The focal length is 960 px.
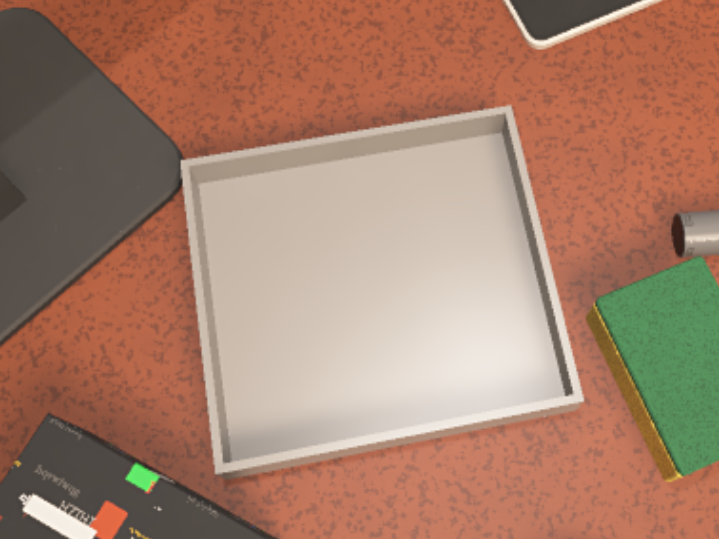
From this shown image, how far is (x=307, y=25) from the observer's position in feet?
1.980

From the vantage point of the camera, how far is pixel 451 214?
55.6 cm

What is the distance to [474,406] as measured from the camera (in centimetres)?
52.1

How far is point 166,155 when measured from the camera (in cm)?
57.1

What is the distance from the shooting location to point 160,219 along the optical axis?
0.569 meters
